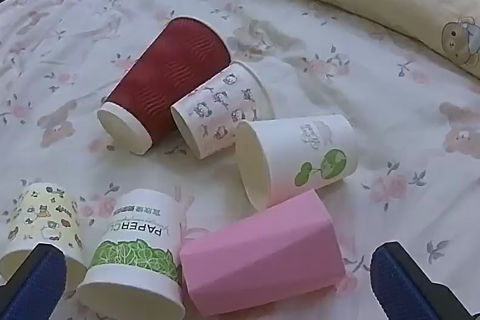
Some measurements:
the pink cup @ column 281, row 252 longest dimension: 0.09m.
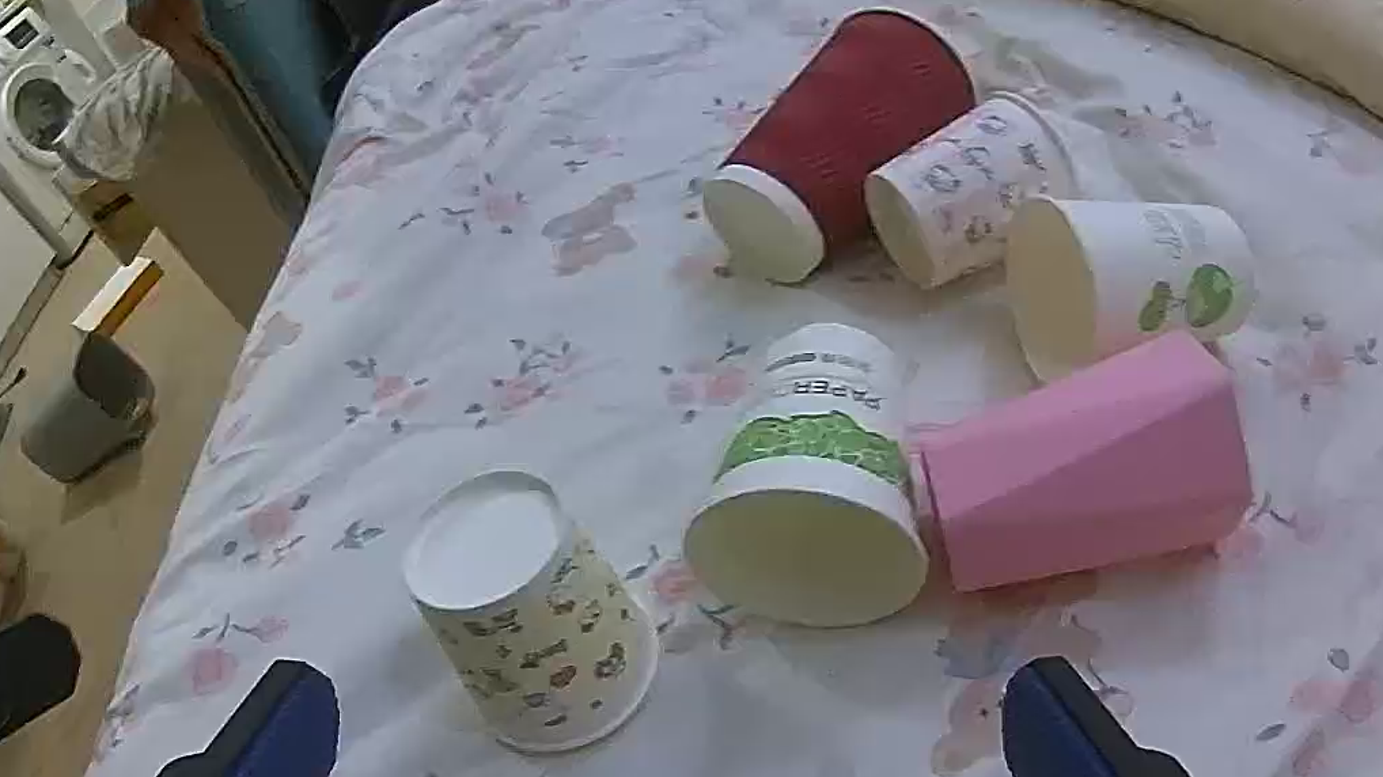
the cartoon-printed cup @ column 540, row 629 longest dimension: 0.09m.
